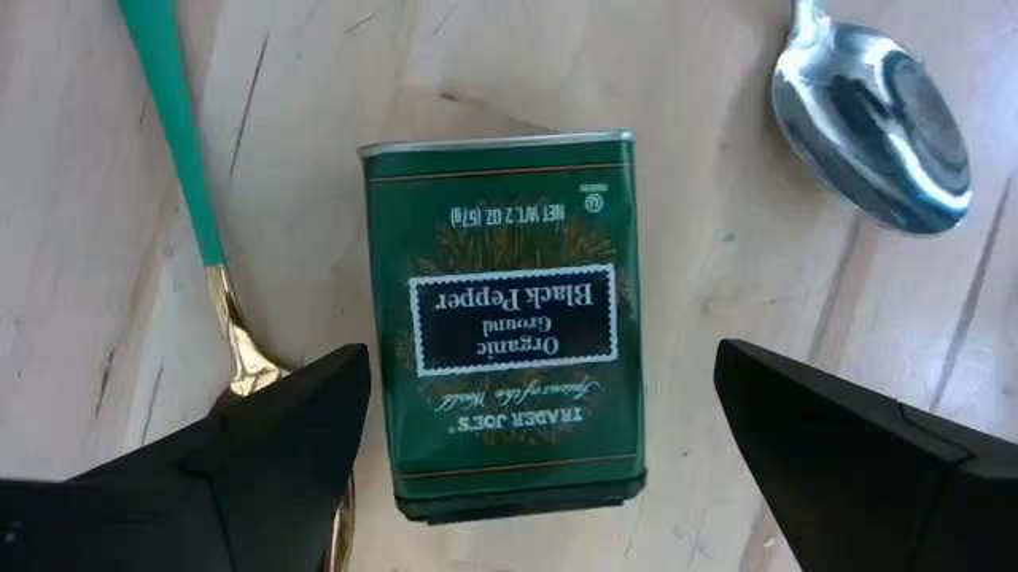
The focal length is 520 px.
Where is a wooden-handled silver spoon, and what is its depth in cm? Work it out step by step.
Location: (875, 110)
Edge pixels: (788, 36), (966, 214)
Size in the image = sqrt((966 - 788)^2 + (214 - 36)^2) = 252 px
Actual size: about 6.2 cm
Depth = focal length * actual size / size in the image = 520 * 6.2 / 252 = 12.8 cm
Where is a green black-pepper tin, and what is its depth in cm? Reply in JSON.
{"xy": [506, 324], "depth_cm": 10.9}
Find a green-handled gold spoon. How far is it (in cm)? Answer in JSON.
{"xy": [175, 143], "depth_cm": 12.6}
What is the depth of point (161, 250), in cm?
13.0
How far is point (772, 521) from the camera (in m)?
0.15
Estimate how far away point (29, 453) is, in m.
0.13
